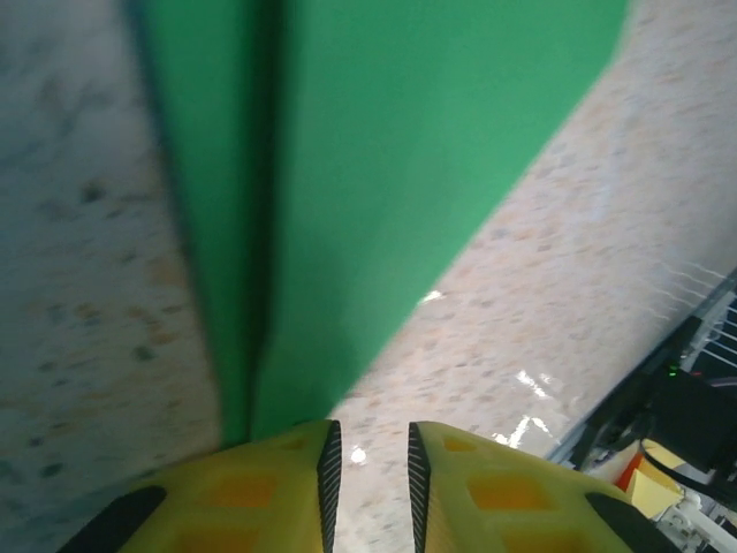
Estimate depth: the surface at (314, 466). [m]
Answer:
0.069 metres or so.
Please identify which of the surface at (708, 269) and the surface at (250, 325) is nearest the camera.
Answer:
The surface at (250, 325), it seems.
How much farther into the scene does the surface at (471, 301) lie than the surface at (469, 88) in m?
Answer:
About 0.037 metres.
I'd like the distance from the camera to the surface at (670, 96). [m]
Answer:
Roughly 0.138 metres.
